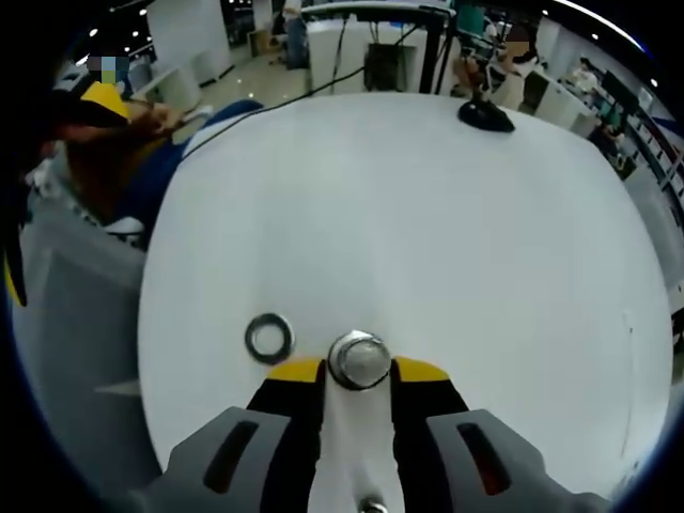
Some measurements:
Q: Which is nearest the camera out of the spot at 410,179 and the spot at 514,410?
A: spot at 514,410
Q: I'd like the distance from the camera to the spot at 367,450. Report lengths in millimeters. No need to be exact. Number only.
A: 107
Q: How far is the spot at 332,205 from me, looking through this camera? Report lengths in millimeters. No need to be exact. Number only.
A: 188
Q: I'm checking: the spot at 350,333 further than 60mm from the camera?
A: Yes
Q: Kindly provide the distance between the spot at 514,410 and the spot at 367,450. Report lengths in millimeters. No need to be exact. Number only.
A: 114
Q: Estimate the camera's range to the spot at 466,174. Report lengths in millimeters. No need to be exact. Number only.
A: 208
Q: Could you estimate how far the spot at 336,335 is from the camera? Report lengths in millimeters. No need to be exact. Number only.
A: 142
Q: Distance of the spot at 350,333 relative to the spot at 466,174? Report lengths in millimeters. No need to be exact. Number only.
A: 199
